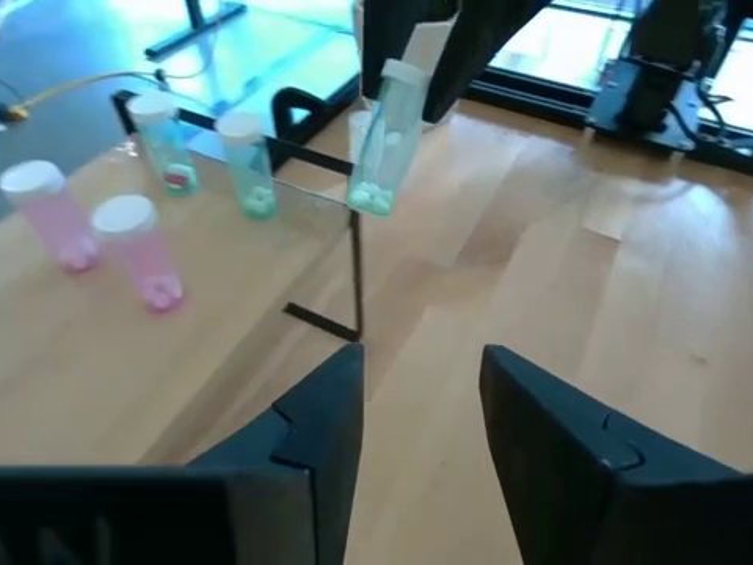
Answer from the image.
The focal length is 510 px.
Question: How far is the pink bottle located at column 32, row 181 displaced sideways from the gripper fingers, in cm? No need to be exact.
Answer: Left by 19 centimetres.

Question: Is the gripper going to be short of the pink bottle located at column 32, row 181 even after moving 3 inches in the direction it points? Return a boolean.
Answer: True

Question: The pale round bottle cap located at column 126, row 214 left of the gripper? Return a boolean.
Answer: True

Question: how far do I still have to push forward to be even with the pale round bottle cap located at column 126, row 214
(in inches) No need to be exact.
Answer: 6 inches.

